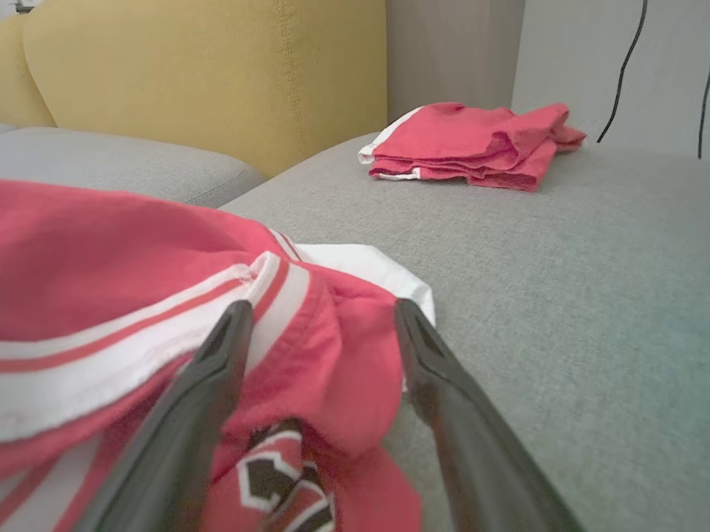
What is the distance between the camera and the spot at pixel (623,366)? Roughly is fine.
Roughly 164 mm from the viewpoint.
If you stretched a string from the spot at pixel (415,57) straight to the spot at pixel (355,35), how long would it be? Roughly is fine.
My estimate is 163 mm.
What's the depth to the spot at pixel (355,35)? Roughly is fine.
Estimated at 618 mm.
